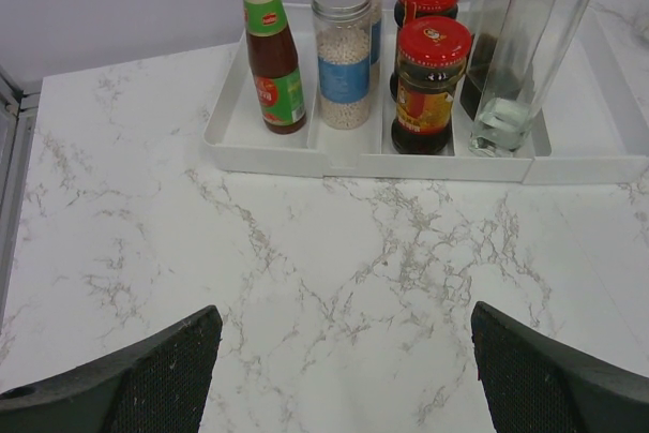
**Question:** how far ahead of the gripper tips is the sauce bottle near column 272, row 53 along its axis
Measure in mm. Just the number.
**Answer:** 347

**Question:** How far across, left or right, is the sauce bottle near column 272, row 53 from the jaws (mm)? Just the number. Count right as positive.
**Answer:** -75

**Question:** Looking down from my wrist, is the red lid near column 434, row 42 off to my left? (Y/N)
**Answer:** N

**Question:** camera to the red lid near column 434, row 42 distance pls
Measure in mm. Just the number.
**Answer:** 374

